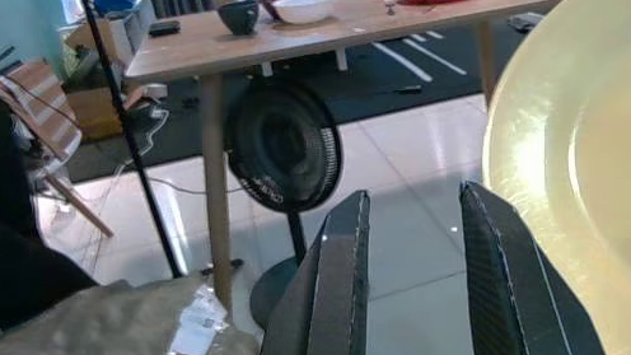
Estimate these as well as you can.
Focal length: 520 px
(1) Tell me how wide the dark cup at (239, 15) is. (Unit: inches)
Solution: 3.0
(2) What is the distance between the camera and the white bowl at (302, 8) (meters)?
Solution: 1.088
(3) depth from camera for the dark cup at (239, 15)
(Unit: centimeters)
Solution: 108.0
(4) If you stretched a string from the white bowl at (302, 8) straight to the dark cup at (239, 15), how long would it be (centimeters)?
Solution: 13.1
